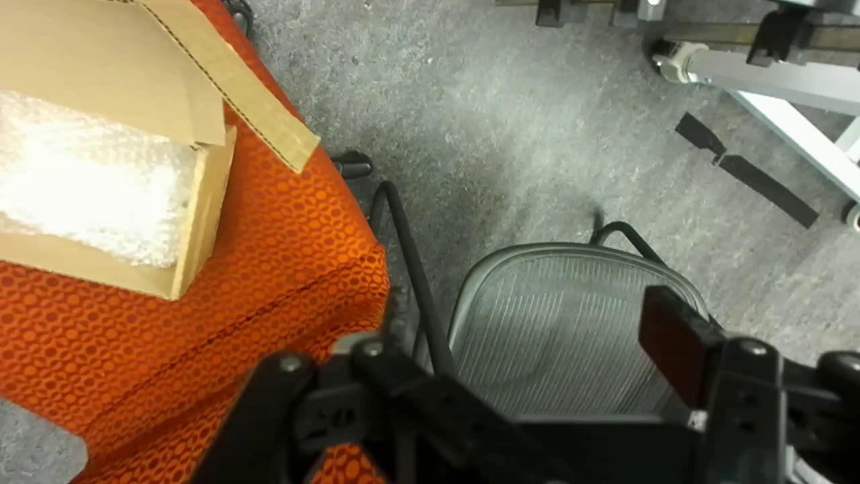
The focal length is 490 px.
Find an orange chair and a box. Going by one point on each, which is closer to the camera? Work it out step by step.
Orange chair: pixel (289, 232), depth: about 58.6 cm
Box: pixel (207, 215), depth: about 49.6 cm
Depths: 49.6 < 58.6
Closer to the camera: box
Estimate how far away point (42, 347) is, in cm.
58.3
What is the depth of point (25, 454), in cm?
118.5
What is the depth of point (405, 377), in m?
0.104
